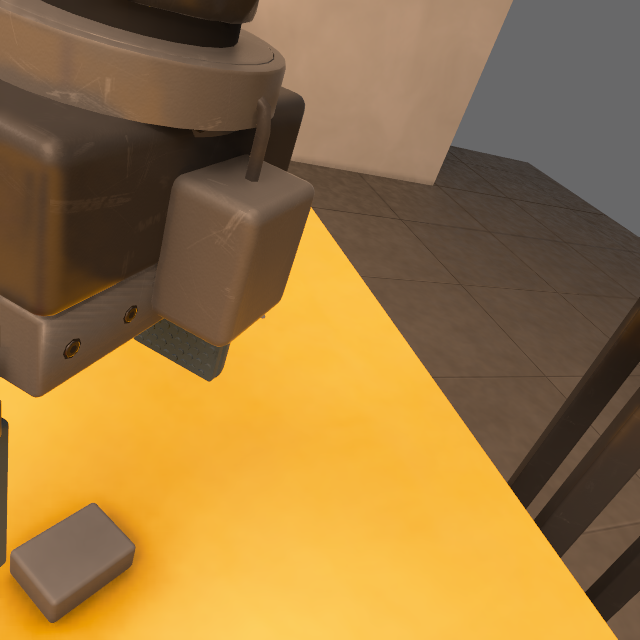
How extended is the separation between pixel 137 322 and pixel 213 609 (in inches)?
6.40

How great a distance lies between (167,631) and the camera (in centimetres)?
23.1

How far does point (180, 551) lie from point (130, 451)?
0.205 feet

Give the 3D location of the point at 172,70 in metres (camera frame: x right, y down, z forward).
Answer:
(-0.026, -0.044, 0.103)

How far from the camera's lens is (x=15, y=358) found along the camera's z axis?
11.2cm

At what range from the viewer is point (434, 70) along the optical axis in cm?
315.9

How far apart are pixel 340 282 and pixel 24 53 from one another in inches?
16.73

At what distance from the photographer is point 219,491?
0.294 meters

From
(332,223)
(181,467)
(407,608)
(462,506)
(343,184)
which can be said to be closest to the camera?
(407,608)

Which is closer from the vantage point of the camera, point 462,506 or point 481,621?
point 481,621

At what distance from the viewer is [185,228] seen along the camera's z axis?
12.3 cm

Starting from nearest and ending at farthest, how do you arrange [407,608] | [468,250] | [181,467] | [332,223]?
[407,608] → [181,467] → [332,223] → [468,250]

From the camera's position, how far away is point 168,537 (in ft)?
0.868

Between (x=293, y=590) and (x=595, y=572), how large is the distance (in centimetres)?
140.3

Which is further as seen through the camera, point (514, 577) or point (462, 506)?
point (462, 506)

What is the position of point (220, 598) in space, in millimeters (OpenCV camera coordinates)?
(-43, 120, 249)

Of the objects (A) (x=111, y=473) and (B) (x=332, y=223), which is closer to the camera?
(A) (x=111, y=473)

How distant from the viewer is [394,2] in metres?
2.865

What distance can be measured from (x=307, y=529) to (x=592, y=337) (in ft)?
8.202

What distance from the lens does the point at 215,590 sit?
0.251 metres

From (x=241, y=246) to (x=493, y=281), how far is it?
2682 millimetres

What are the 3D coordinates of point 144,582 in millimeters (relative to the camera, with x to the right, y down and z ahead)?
(-74, 111, 245)

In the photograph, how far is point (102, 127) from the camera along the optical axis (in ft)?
0.324
